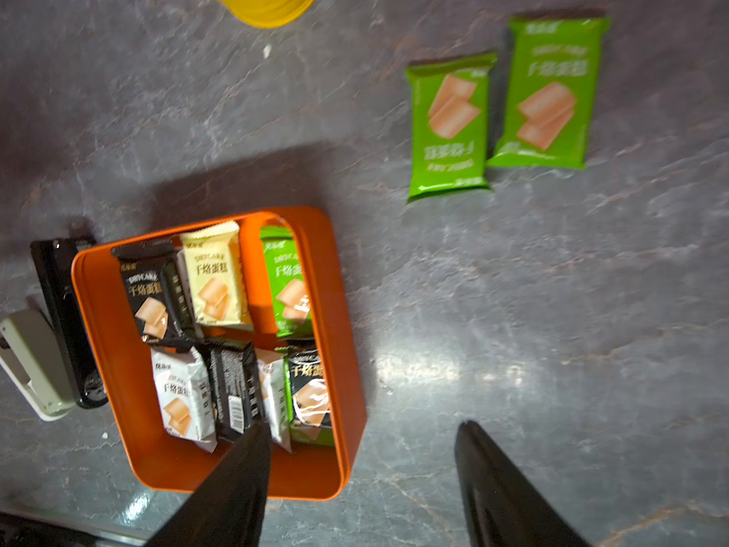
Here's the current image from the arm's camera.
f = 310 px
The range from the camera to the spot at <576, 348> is 8.2 in.
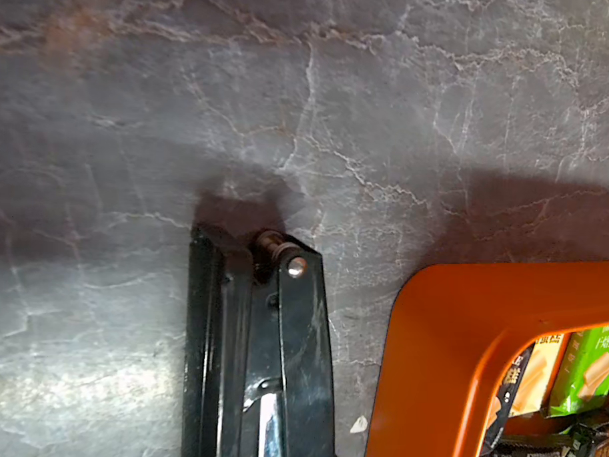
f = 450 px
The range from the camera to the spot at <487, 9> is 6.6 in.
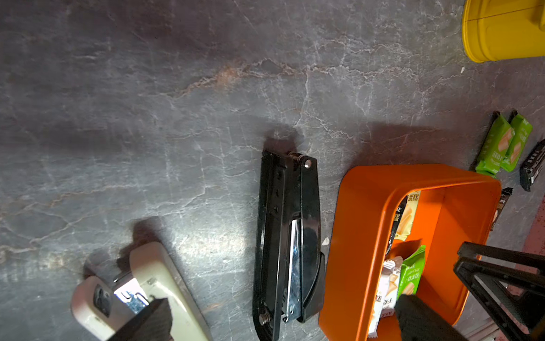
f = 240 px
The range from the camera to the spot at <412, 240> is 11.9 in.
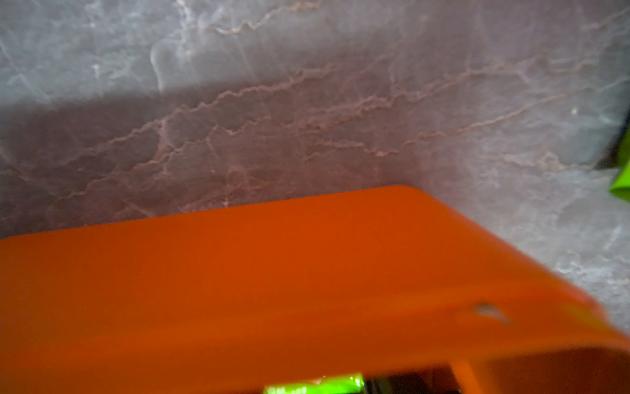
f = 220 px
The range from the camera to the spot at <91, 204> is 3.2 in.
